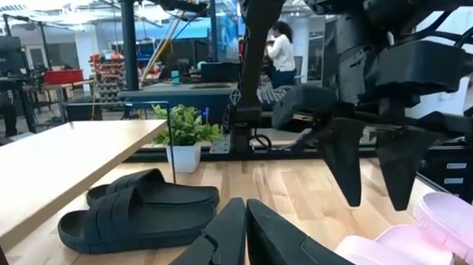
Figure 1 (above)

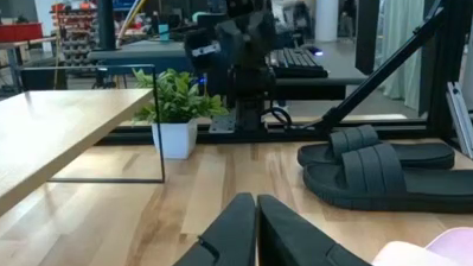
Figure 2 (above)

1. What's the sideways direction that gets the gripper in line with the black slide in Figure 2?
right
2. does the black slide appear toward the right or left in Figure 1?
left
